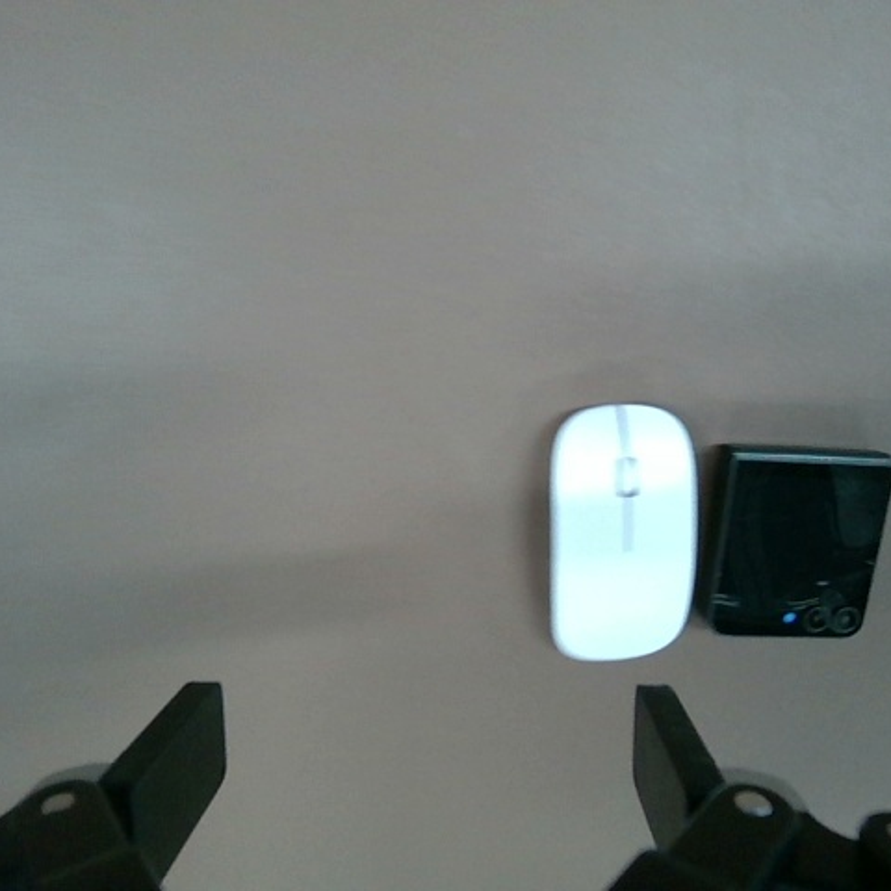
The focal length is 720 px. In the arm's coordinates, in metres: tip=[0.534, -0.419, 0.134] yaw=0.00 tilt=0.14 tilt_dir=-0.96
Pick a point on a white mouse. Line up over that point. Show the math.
White mouse: pixel (622, 463)
Spot straight below the gripper: (422, 534)
Error right in the picture ≈ 0.079 m
Error up in the picture ≈ 0.033 m
Picture right, in the arm's axes = (cos(yaw), sin(yaw)) = (cos(0.00), sin(0.00)) = (1.000, 0.000)
Picture up, in the arm's axes = (-sin(yaw), cos(yaw)) = (0.000, 1.000)
Move = error right * picture right + error up * picture up = 0.079 * (1.000, 0.000) + 0.033 * (0.000, 1.000) = (0.079, 0.033) m
Goal = tip + move = (0.534, -0.419) + (0.079, 0.033) = (0.613, -0.386) m
Distance to move = sqrt(0.079^2 + 0.033^2) = 0.086 m
Lined up before the move (within 0.02 m)? 0.086 >= 0.02, so no
